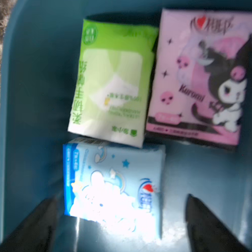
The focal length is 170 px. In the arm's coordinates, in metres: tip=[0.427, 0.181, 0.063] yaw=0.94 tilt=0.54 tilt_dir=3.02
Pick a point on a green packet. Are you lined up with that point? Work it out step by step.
Green packet: at (112, 82)
Going straight down, the gripper lands at: (127, 188)
Error right in the image: about -0.007 m
Error up in the image: about 0.064 m
Image right, in the arm's axes = (cos(yaw), sin(yaw)) = (cos(0.94), sin(0.94)) = (0.590, 0.808)
Image up, in the arm's axes = (-sin(yaw), cos(yaw)) = (-0.808, 0.590)
Move = error right * image right + error up * image up = -0.007 * (0.590, 0.808) + 0.064 * (-0.808, 0.590) = (-0.056, 0.032) m
Goal = tip + move = (0.427, 0.181) + (-0.056, 0.032) = (0.371, 0.213) m
Distance to move = sqrt((-0.056)^2 + 0.032^2) = 0.064 m
Lined up (within 0.02 m)? 0.064 >= 0.02, so no
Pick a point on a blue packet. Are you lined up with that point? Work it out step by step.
Blue packet: at (115, 168)
Going straight down, the gripper lands at: (127, 188)
Error right in the image: about -0.008 m
Error up in the image: about 0.011 m
Image right, in the arm's axes = (cos(yaw), sin(yaw)) = (cos(0.94), sin(0.94)) = (0.590, 0.808)
Image up, in the arm's axes = (-sin(yaw), cos(yaw)) = (-0.808, 0.590)
Move = error right * image right + error up * image up = -0.008 * (0.590, 0.808) + 0.011 * (-0.808, 0.590) = (-0.014, 0.000) m
Goal = tip + move = (0.427, 0.181) + (-0.014, 0.000) = (0.413, 0.181) m
Distance to move = sqrt((-0.014)^2 + 0.000^2) = 0.014 m
Lined up (within 0.02 m)? 0.014 < 0.02, so yes
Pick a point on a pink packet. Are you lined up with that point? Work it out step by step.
Pink packet: at (199, 76)
Going straight down, the gripper lands at: (127, 188)
Error right in the image: about 0.042 m
Error up in the image: about 0.066 m
Image right, in the arm's axes = (cos(yaw), sin(yaw)) = (cos(0.94), sin(0.94)) = (0.590, 0.808)
Image up, in the arm's axes = (-sin(yaw), cos(yaw)) = (-0.808, 0.590)
Move = error right * image right + error up * image up = 0.042 * (0.590, 0.808) + 0.066 * (-0.808, 0.590) = (-0.029, 0.073) m
Goal = tip + move = (0.427, 0.181) + (-0.029, 0.073) = (0.398, 0.254) m
Distance to move = sqrt((-0.029)^2 + 0.073^2) = 0.079 m
Lined up (within 0.02 m)? 0.079 >= 0.02, so no
